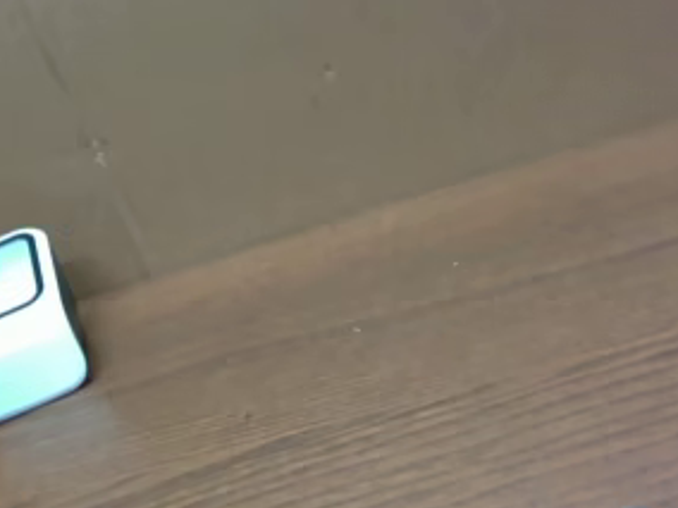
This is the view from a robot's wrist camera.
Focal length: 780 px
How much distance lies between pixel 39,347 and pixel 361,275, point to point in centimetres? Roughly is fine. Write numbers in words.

Twenty-two centimetres

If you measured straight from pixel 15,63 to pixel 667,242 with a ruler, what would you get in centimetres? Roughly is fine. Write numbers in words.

Forty-six centimetres

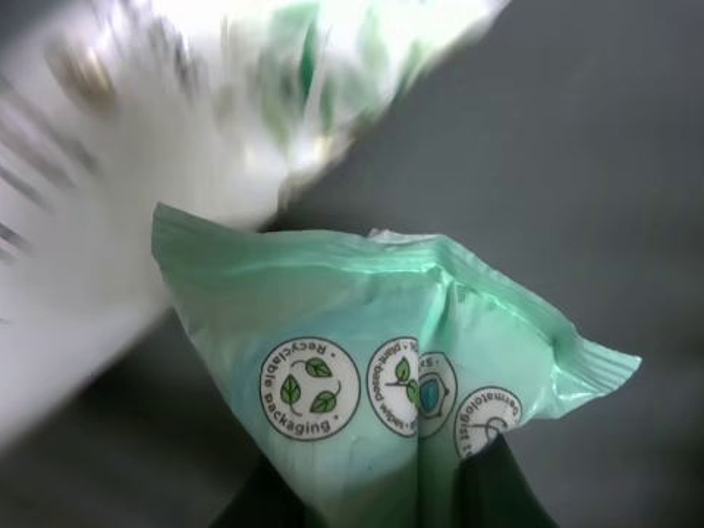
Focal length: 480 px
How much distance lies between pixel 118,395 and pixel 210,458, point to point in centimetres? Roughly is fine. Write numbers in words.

Three centimetres

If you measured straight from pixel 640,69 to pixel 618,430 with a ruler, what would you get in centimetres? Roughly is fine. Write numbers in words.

Ten centimetres

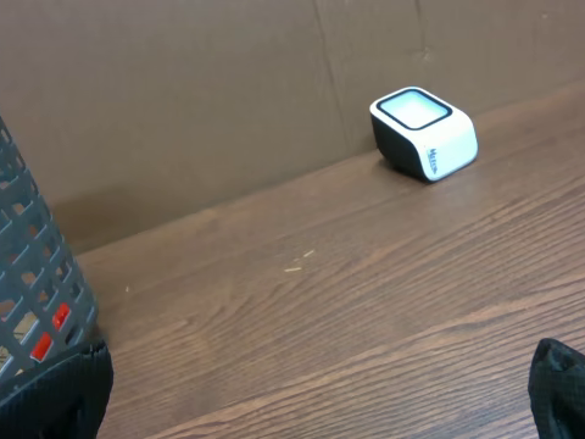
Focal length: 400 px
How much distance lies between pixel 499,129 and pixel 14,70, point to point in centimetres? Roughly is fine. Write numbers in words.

Sixty-six centimetres

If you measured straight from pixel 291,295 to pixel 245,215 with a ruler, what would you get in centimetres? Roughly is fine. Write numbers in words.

Twenty-one centimetres

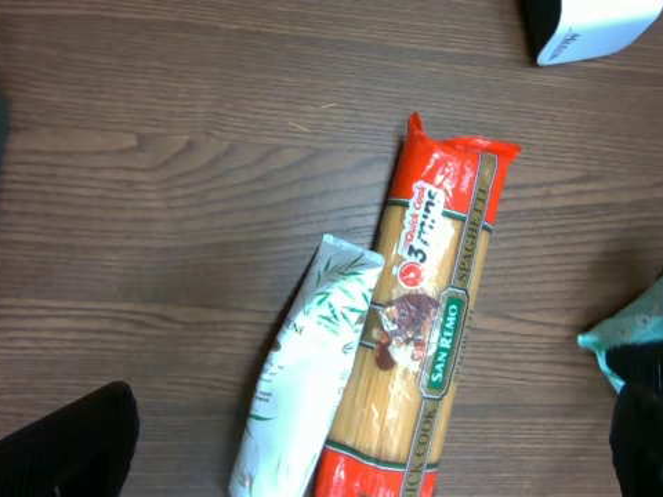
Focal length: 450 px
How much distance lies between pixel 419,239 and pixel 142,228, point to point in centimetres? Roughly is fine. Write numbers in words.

Twenty centimetres

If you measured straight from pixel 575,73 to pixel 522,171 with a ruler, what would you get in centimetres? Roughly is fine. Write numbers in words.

Ten centimetres

